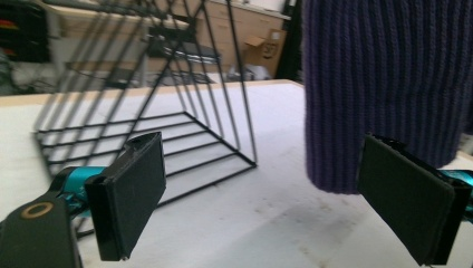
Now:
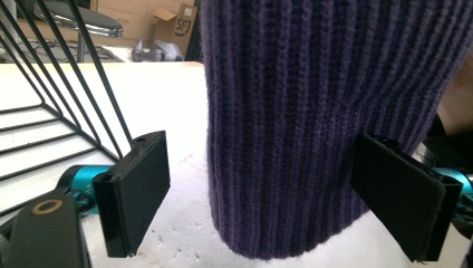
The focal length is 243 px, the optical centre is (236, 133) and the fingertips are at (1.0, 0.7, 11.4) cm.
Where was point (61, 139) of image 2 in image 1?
[196, 134]
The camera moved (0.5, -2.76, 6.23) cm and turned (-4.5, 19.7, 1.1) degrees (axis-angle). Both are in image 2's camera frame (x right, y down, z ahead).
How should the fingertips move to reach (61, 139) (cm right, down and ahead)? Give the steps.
In image 1: (196, 134)
Lens distortion: small
Without the rotation = (196, 134) rotated by (4.5, -19.7, -1.1) degrees = (101, 115)
Parallax in x = 101 − 61 = 40 px
Pixels from centre = 101 − 236 = -135 px
Depth = (focal length × move right − pixels from centre × move ahead) / parallax = (243 × 0.5 − (-135) × 6.23) / 40 = (121.5 − (-841.05)) / 40 = 962.55 / 40 = 24.1 cm
Right of the camera ≈ -17.5 cm
Down from the camera ≈ 0.5 cm
From the fingertips = (right, down, depth) − fingertips = (-17.5, 0.5, 24.1) − (1.0, 0.7, 11.4) = (-18.5, -0.2, 12.7) cm
Would closing now pinch that exact spot? no
